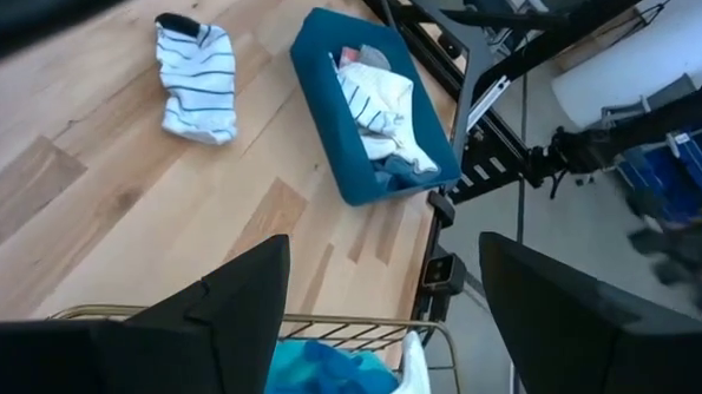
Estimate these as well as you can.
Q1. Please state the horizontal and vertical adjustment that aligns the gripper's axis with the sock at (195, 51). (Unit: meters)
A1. Move the gripper 0.178 m left and 0.052 m up.

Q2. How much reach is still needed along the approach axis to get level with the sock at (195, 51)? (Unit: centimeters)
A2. Looks like 32.6 cm.

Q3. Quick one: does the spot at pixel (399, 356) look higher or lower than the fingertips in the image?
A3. The spot at pixel (399, 356) is lower in the image.

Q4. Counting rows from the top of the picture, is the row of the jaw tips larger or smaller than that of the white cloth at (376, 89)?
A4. The row number is larger for the jaw tips.

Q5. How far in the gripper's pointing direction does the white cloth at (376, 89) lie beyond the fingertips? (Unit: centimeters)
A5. About 42.5 cm, forward only.

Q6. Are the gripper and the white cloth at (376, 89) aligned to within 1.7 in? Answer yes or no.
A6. Yes.

